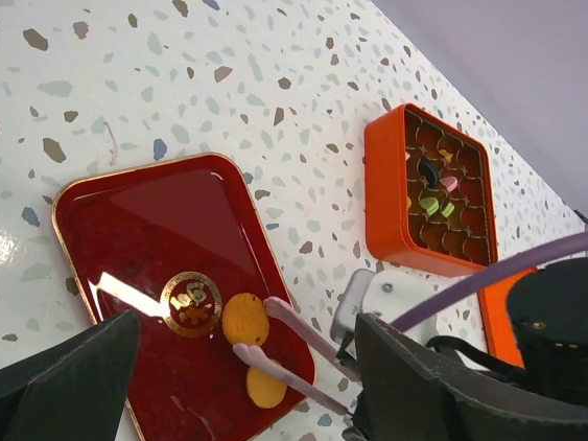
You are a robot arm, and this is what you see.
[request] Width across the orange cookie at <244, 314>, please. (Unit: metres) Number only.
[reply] 0.035
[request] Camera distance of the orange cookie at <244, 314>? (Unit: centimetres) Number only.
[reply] 30.5
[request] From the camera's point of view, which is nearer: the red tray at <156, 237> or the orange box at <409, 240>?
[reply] red tray
